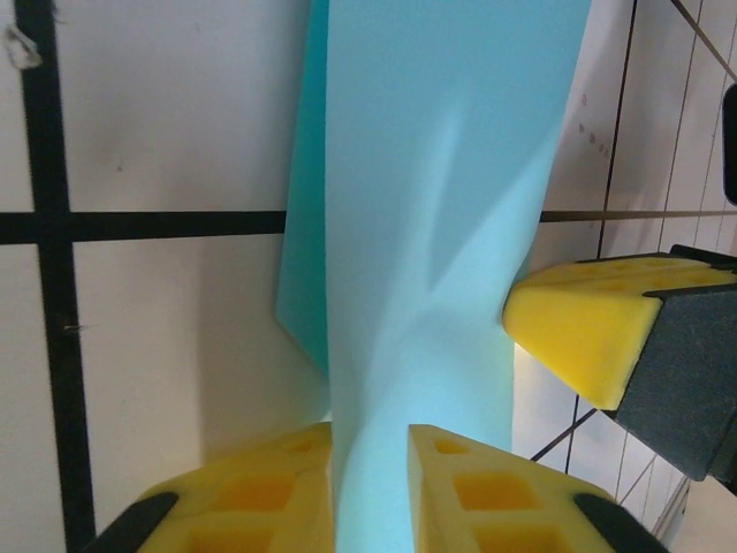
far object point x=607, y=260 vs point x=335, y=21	point x=607, y=260
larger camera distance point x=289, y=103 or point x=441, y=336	point x=441, y=336
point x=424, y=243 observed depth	10.7 cm
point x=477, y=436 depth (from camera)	14.3 cm
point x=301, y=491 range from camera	6.6 cm
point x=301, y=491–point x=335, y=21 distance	7.8 cm
